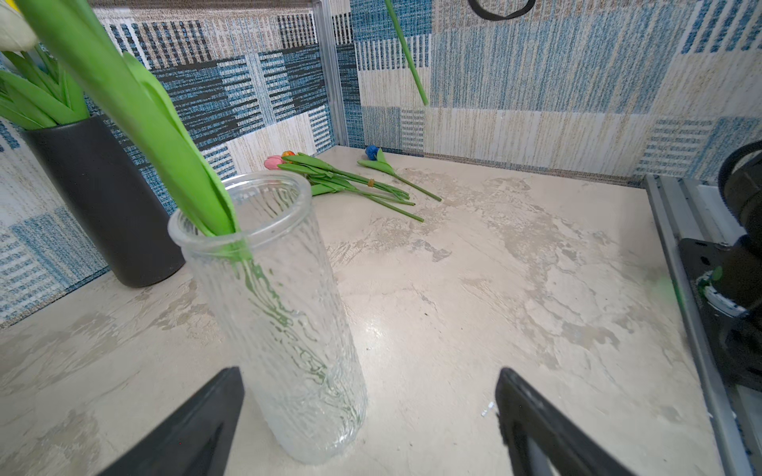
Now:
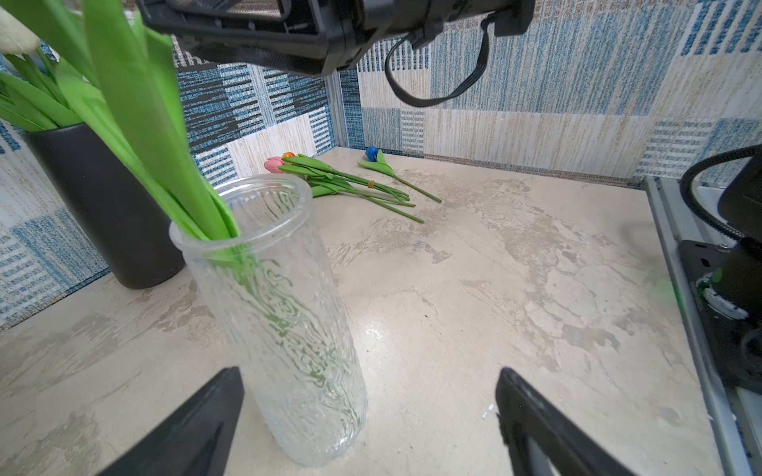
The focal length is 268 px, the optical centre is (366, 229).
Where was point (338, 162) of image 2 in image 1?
[338, 160]
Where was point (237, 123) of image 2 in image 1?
[237, 121]
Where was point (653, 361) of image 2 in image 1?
[653, 359]
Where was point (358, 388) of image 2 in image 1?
[357, 386]
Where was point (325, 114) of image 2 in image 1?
[325, 113]
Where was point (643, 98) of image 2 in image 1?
[644, 96]
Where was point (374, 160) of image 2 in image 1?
[374, 158]
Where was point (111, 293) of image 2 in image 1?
[111, 292]
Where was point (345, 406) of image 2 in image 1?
[344, 404]
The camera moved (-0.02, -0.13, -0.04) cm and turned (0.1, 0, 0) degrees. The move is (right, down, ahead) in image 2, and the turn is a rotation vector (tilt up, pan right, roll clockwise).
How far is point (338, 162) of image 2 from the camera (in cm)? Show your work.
In image 1: (338, 160)
Lens distortion: small
Corrected for the turn = (338, 160) rotated by (-0.1, 0, 0) degrees = (338, 160)
Parallax in y = 160 - 162 = -2 px, too small to triangulate
Depth ~ 74.0 cm
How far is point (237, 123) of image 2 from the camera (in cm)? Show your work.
In image 1: (237, 121)
Lens distortion: small
Corrected for the turn = (237, 121) rotated by (-0.1, 0, 0) degrees = (237, 122)
Parallax in y = 122 - 123 = -1 px, too small to triangulate
Depth ~ 60.4 cm
